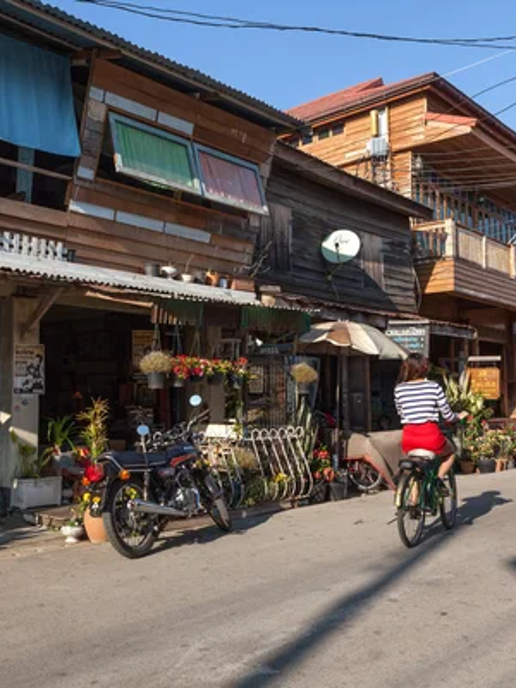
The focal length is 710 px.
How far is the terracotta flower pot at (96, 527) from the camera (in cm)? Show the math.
Edges: (87, 509), (95, 544)
Actual size ≈ 38.7 cm
Size in pixels = √((95 - 87)² + (544 - 509)²) = 36 px
Distance = focal length · actual size / size in pixels = 710 · 38.7 / 36 = 763.3 cm
